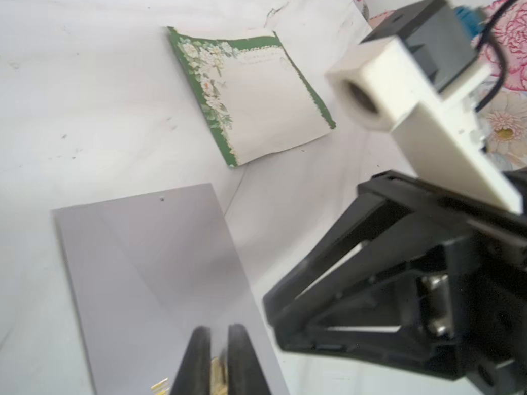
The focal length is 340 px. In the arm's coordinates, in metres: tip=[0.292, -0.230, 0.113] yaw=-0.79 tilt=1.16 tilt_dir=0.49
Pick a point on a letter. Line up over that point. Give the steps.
Letter: pixel (258, 99)
Going straight down, the gripper lands at: (107, 373)
Error right in the picture: about 0.106 m
Error up in the picture: about 0.218 m
Picture right, in the arm's axes = (cos(yaw), sin(yaw)) = (cos(-0.79), sin(-0.79)) = (0.704, -0.710)
Picture up, in the arm's axes = (-sin(yaw), cos(yaw)) = (0.710, 0.704)
Move = error right * picture right + error up * picture up = 0.106 * (0.704, -0.710) + 0.218 * (0.710, 0.704) = (0.229, 0.078) m
Target = tip + move = (0.292, -0.230) + (0.229, 0.078) = (0.521, -0.152) m
Length of the move = sqrt(0.229^2 + 0.078^2) = 0.242 m
Lined up already (within 0.02 m)? 0.242 >= 0.02, so no
